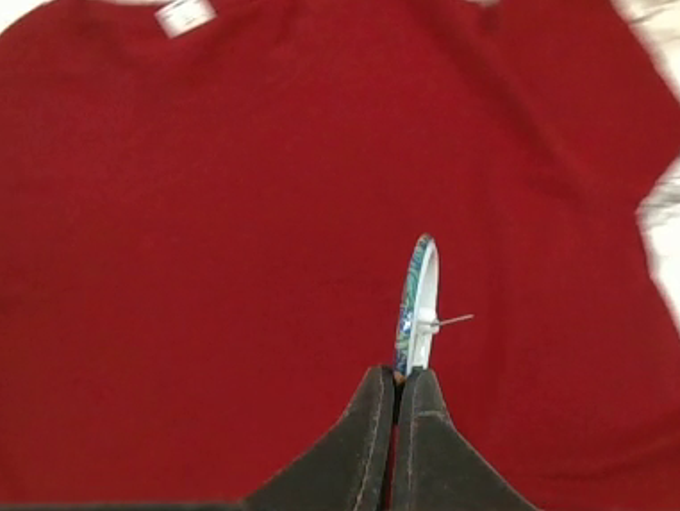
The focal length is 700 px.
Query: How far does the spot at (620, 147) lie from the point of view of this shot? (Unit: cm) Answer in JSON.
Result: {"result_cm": 51.6}
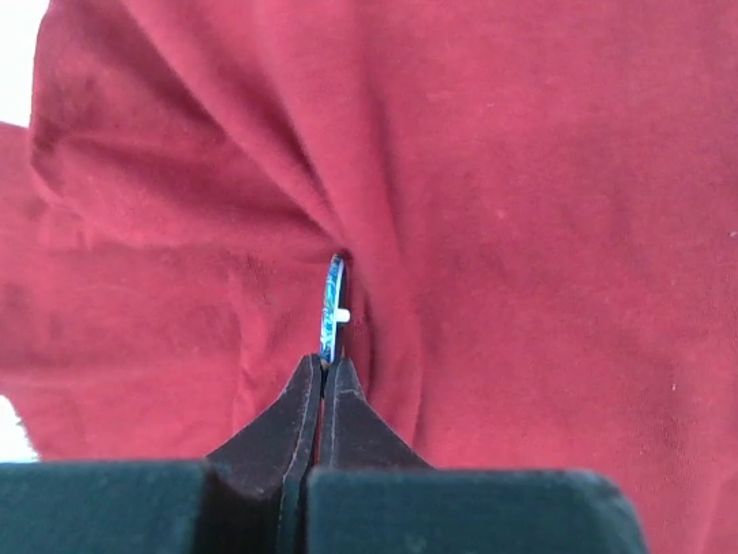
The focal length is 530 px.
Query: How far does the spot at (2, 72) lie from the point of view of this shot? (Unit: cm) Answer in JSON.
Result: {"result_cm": 18.6}
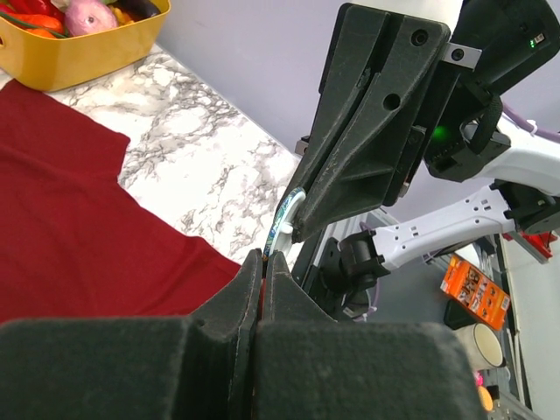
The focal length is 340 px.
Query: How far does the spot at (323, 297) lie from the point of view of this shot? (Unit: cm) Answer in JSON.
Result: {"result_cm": 64.3}
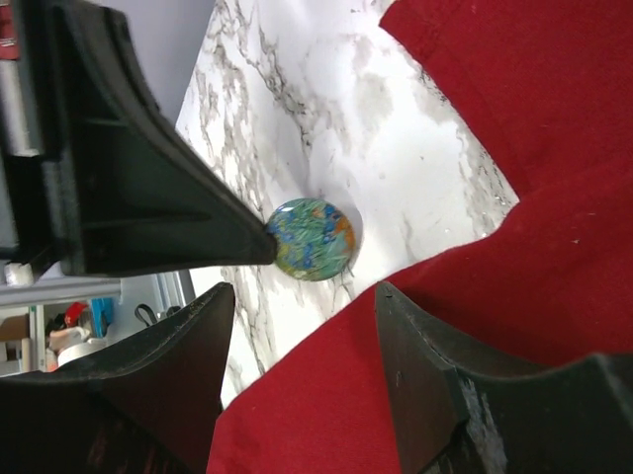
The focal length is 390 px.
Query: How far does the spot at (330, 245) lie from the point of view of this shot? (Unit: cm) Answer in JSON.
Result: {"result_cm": 18.1}
